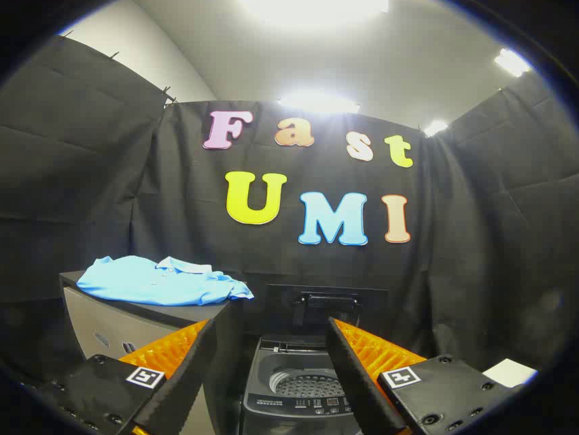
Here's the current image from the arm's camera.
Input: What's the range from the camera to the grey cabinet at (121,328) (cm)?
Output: 23.2 centimeters.
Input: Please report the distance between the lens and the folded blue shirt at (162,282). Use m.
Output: 0.376 meters.
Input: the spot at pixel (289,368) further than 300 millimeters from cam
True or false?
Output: True.
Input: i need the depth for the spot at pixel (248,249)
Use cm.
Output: 105.6 centimeters.
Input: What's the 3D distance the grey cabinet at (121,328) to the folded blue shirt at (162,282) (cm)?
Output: 15.6 centimeters.
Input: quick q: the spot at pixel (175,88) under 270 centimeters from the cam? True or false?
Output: True.
